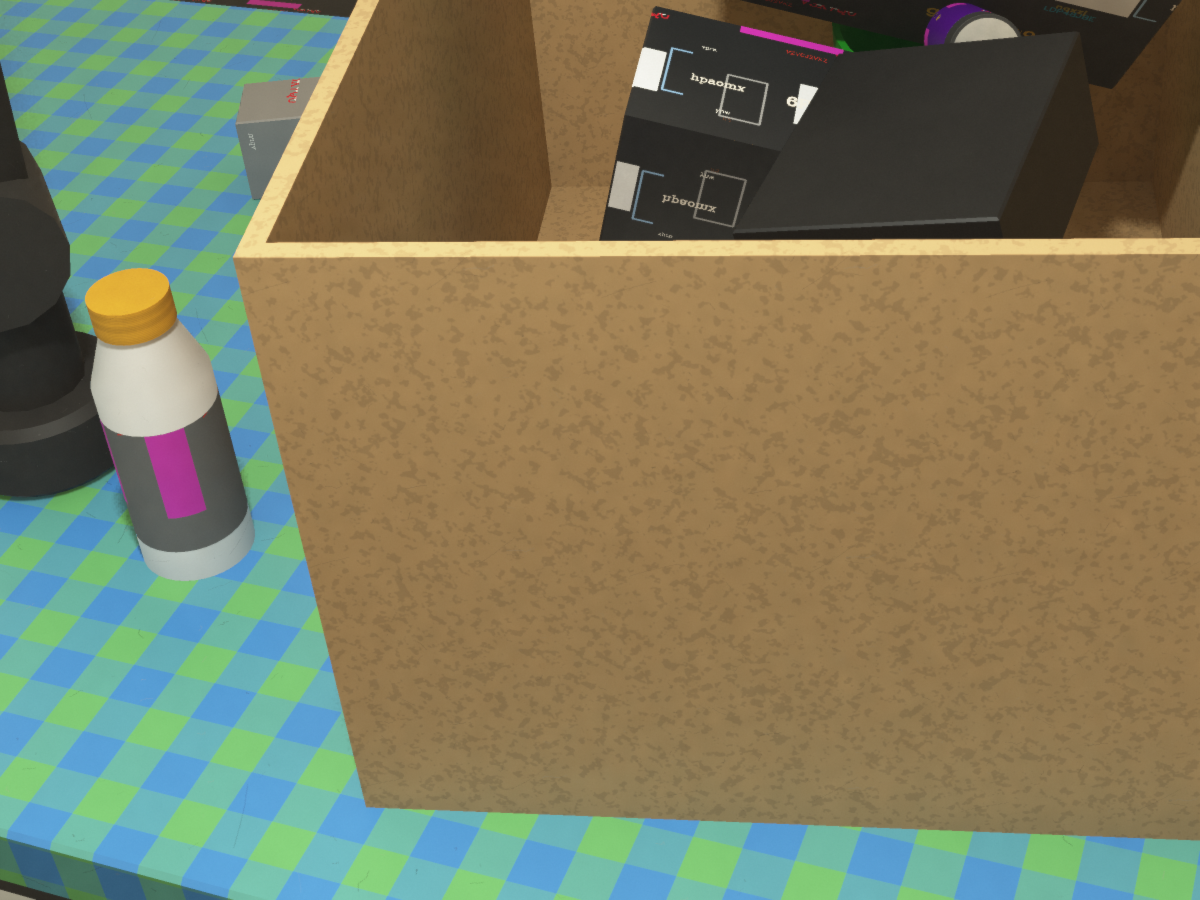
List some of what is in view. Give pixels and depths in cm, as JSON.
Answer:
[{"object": "box", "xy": [936, 146], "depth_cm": 57.4}]

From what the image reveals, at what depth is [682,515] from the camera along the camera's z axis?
1.797ft

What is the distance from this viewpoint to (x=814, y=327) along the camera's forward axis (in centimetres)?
50.1

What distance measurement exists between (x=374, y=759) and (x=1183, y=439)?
279mm

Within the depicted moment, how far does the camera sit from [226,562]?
2.447ft

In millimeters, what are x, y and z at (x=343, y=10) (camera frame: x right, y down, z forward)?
(-373, -639, 2799)

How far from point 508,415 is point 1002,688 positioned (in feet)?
0.56

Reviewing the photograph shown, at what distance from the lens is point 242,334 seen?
87.4 centimetres

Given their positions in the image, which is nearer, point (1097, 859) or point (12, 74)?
point (1097, 859)

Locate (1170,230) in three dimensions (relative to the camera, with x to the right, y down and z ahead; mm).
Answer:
(249, -96, 841)

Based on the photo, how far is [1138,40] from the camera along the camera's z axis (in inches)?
27.65

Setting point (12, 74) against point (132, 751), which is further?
point (12, 74)

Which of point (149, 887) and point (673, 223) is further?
point (673, 223)

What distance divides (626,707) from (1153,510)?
17.3cm

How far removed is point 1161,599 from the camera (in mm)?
546

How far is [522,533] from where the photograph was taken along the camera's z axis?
0.56 m

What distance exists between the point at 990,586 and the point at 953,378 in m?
0.07

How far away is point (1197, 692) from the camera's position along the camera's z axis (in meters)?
0.57
